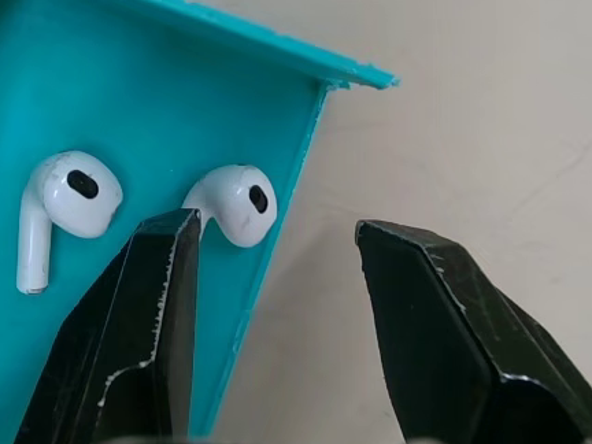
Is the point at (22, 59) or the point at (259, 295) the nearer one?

The point at (22, 59) is in front.

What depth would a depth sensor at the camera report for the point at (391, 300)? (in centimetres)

The depth is 9.4 cm.

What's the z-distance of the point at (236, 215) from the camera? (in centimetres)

10.7 cm.

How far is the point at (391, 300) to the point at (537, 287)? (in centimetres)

approx 7.4 cm

